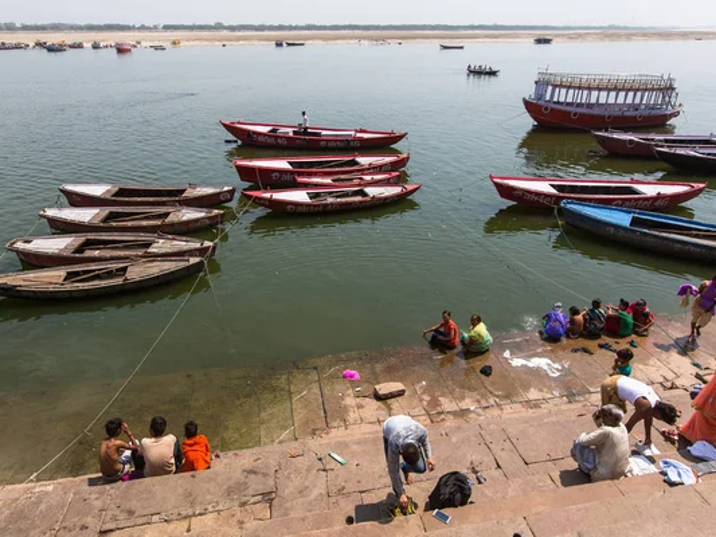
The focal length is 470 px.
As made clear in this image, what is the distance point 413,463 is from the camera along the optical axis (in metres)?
6.26

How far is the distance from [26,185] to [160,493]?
27644 mm

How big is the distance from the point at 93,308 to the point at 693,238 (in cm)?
2363

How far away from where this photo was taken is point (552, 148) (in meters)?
39.6

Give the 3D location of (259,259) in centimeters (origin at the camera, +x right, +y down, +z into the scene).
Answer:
(-417, -37, 2012)

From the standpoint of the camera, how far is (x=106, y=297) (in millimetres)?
16825

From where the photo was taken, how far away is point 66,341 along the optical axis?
15.0m

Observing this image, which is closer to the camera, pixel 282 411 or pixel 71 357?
pixel 282 411

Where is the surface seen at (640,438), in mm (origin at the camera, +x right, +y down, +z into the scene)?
(5216, 3143, 8674)

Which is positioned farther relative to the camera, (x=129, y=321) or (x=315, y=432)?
(x=129, y=321)

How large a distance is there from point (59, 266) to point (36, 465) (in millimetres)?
9357

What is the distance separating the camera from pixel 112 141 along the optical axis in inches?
1515

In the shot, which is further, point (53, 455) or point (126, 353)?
point (126, 353)

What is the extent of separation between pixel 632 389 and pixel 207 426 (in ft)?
29.1

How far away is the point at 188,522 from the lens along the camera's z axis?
7347 millimetres

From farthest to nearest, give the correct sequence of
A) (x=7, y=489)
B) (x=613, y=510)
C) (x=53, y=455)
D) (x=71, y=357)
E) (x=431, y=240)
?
(x=431, y=240), (x=71, y=357), (x=53, y=455), (x=7, y=489), (x=613, y=510)

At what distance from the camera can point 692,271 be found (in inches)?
747

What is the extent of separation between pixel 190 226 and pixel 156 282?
4879mm

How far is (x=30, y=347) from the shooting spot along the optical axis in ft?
48.3

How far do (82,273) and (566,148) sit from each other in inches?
1464

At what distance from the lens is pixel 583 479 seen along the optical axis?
763 centimetres

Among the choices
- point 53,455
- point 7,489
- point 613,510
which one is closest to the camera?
point 613,510

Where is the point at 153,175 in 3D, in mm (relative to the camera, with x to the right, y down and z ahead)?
(-13192, -6031, 30635)
